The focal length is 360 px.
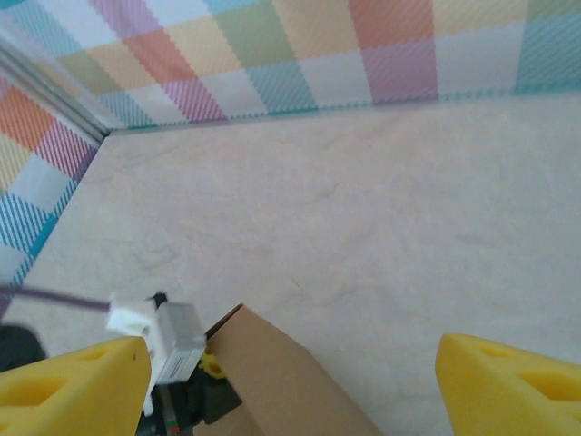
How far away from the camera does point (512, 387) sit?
0.064 m

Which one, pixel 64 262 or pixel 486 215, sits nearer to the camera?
pixel 486 215

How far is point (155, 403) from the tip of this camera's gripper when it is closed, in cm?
21.6

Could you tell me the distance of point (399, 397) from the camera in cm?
31.9

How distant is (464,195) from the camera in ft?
1.261

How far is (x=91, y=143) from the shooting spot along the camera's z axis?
2.570 ft

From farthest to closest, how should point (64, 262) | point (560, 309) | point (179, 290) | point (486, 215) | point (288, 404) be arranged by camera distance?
point (64, 262)
point (179, 290)
point (486, 215)
point (560, 309)
point (288, 404)

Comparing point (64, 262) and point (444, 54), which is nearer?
point (444, 54)

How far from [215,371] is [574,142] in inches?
16.36

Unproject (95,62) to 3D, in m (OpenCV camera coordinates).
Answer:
(-0.322, -0.265, 0.597)

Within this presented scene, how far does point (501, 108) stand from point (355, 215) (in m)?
0.213

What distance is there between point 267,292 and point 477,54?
1.209ft

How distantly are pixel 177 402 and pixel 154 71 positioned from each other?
51.2 cm

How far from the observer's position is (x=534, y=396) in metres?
0.062

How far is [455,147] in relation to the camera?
415 millimetres

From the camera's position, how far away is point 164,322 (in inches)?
9.34

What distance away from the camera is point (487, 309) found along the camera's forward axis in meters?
0.325

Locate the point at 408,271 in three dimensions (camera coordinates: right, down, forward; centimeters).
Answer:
(12.8, 5.4, 37.0)

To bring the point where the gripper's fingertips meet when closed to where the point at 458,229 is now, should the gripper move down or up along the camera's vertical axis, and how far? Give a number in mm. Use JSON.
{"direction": "up", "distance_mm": 25}

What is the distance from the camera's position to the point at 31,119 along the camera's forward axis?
67.7 centimetres

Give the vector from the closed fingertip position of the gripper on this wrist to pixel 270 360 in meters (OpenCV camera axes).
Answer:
(-0.012, 0.059, 0.146)

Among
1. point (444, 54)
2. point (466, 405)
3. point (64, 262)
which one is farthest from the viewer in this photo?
point (64, 262)

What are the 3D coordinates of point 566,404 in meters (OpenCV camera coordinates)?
(0.047, 0.031, 0.060)

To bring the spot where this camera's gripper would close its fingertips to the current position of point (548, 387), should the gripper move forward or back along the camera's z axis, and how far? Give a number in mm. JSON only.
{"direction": "back", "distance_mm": 22}

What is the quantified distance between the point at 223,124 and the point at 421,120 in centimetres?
32.2

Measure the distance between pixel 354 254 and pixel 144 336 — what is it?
23.9cm

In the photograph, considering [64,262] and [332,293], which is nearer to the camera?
[332,293]
